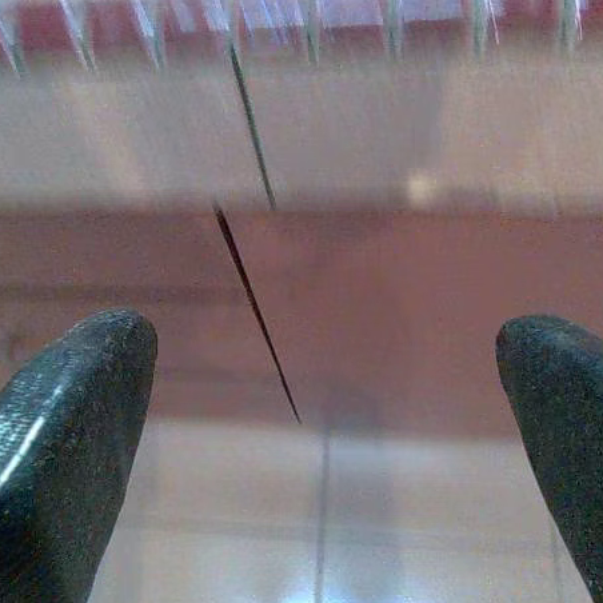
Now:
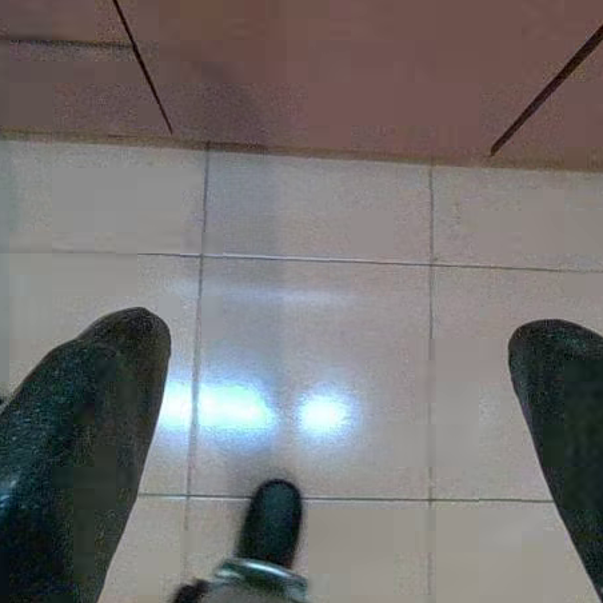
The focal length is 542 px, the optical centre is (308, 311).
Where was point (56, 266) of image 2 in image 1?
[188, 541]
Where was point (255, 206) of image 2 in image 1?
[372, 481]
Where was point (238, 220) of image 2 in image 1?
[356, 496]
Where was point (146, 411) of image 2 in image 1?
on the gripper
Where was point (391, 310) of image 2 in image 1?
[518, 596]
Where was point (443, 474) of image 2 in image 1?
out of view
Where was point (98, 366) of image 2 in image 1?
on the gripper
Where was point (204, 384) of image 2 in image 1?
out of view
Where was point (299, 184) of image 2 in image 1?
[413, 459]
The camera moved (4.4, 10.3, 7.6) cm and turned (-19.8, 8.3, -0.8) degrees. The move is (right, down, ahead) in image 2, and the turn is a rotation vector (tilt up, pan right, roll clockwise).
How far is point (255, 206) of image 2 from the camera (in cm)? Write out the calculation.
In image 1: (372, 481)
Lens distortion: small
Without the rotation = (372, 481) rotated by (19.8, -8.3, 0.8) degrees = (290, 288)
Disparity in y = 288 - 206 = 82 px
Pixels from centre = 288 - 311 = -23 px
Depth = (focal length × move down - pixels from centre × move ahead) / disparity = (542 × 10.3 - (-23) × 7.6) / 82 = (5582.6 - (-174.8)) / 82 = 5757.4 / 82 = 70.2 cm
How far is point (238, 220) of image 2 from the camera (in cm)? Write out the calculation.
In image 1: (356, 496)
Lens distortion: small
Without the rotation = (356, 496) rotated by (19.8, -8.3, 0.8) degrees = (275, 302)
Disparity in y = 302 - 220 = 82 px
Pixels from centre = 302 - 311 = -9 px
Depth = (focal length × move down - pixels from centre × move ahead) / disparity = (542 × 10.3 - (-9) × 7.6) / 82 = (5582.6 - (-68.4)) / 82 = 5651 / 82 = 68.9 cm
